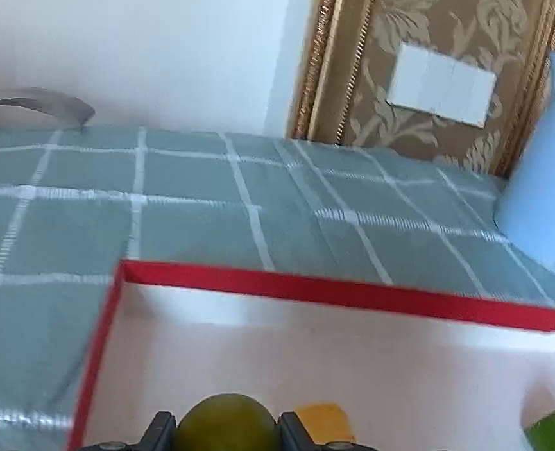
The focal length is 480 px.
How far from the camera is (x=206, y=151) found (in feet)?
1.579

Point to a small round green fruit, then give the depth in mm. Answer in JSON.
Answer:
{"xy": [226, 440], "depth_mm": 119}

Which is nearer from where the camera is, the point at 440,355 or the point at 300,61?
the point at 440,355

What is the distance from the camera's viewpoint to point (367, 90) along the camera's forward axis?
0.630 meters

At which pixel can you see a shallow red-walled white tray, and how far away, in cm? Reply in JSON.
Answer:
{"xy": [315, 287], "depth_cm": 26.1}

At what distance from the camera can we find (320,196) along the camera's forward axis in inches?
17.38

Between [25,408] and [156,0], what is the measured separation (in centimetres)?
56.2

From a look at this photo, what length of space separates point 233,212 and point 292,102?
28.7cm

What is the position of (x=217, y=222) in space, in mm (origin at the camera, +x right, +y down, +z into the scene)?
(-45, -3, 362)

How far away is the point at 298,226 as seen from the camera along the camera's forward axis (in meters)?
0.383

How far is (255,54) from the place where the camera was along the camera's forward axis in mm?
657

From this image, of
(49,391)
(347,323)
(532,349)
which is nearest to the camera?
(49,391)

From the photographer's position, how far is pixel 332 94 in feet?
2.020

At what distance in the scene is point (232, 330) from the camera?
0.257 meters

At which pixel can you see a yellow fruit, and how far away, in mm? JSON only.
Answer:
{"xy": [325, 427], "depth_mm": 180}

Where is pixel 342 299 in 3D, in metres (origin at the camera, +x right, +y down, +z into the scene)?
(0.037, 0.041, 0.266)

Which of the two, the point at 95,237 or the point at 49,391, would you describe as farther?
the point at 95,237

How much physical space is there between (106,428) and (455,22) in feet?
2.156

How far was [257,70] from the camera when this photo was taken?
2.194 ft

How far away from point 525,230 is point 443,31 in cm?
31.6
